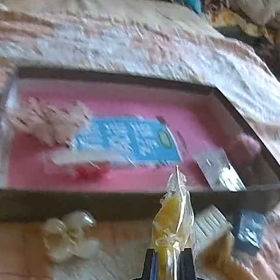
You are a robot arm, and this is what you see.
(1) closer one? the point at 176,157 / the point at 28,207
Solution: The point at 28,207.
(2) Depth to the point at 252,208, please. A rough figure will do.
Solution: Around 297 millimeters.
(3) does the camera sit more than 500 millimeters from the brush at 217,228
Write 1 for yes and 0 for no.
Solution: 0
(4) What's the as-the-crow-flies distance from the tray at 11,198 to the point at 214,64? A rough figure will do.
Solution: Around 590 millimeters.
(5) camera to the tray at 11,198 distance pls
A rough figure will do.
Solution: Around 212 millimeters.
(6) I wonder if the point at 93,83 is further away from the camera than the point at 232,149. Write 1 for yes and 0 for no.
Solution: 1
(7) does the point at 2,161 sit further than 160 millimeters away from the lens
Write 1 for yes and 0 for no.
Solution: 1
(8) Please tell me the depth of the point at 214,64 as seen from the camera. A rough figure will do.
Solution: Around 686 millimeters.
